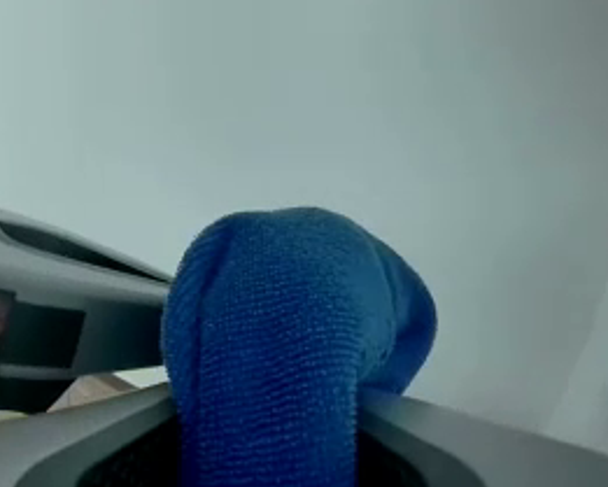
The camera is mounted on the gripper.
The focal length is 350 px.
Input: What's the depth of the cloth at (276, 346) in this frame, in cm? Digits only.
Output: 8.4
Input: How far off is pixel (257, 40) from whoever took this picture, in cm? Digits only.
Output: 32.6
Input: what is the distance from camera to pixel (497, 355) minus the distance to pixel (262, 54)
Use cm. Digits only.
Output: 5.1
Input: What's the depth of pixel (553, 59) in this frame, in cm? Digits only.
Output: 23.9
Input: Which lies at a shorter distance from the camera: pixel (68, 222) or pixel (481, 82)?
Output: pixel (481, 82)
